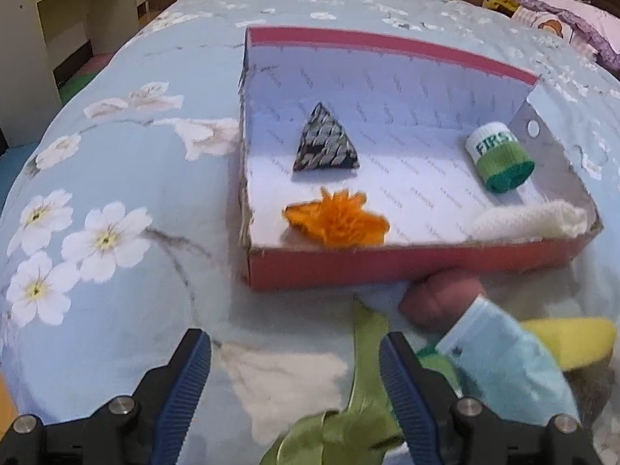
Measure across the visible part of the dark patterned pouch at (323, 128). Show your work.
True span ≈ 4.9 cm
Endpoints: (322, 103), (326, 169)
Span in the image = √((326 − 322)² + (169 − 103)²) = 66 px
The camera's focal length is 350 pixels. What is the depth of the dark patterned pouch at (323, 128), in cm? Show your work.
Distance from the camera = focal length × true span ÷ span in the image = 350 × 4.9 ÷ 66 = 26.0 cm
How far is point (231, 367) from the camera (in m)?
0.179
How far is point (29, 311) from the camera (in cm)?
18.3
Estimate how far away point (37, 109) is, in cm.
102.5
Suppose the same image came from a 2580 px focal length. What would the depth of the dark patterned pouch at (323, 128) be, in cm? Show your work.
Distance from the camera = focal length × true span ÷ span in the image = 2580 × 4.9 ÷ 66 = 191.5 cm
